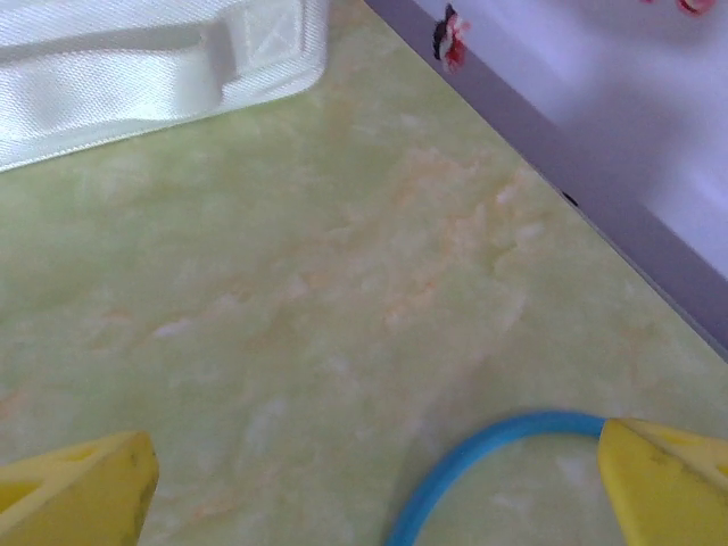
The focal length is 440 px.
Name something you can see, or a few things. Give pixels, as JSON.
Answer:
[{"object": "blue cable", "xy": [491, 436]}]

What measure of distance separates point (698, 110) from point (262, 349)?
0.817ft

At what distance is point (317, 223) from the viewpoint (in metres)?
0.22

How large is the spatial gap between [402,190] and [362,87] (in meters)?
0.08

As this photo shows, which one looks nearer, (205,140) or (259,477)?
(259,477)

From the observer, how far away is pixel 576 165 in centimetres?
30.0

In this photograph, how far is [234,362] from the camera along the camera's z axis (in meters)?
0.18

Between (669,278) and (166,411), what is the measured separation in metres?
0.29

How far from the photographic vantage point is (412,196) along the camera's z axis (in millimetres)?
234

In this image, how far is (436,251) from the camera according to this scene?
0.22 metres

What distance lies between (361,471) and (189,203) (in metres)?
0.14

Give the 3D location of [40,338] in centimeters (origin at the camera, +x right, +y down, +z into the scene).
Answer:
(-12.7, 2.5, 17.0)

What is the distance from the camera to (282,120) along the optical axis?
0.25m

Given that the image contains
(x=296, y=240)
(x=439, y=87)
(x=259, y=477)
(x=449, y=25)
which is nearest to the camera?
(x=259, y=477)

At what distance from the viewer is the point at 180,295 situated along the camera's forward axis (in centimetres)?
18.8

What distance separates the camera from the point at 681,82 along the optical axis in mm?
229

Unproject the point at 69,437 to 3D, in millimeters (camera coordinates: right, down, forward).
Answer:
(-105, 58, 155)
